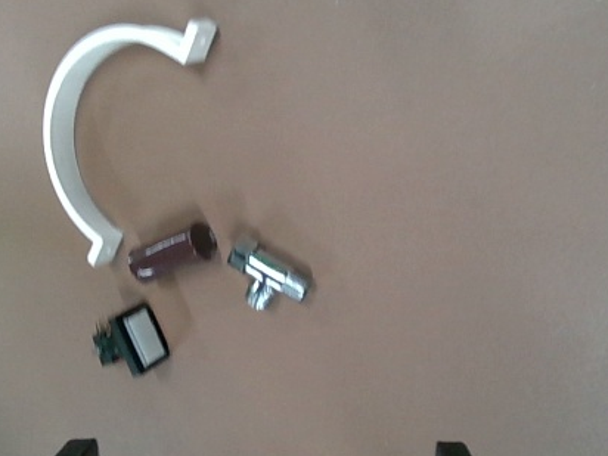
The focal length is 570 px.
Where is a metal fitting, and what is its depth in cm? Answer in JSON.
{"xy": [250, 258], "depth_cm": 39.1}
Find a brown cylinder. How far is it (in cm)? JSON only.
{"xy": [152, 261], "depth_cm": 41.3}
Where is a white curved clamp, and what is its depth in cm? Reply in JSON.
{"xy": [188, 47], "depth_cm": 36.3}
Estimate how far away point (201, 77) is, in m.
0.390
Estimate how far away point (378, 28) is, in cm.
34.0
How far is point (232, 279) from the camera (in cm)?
42.3
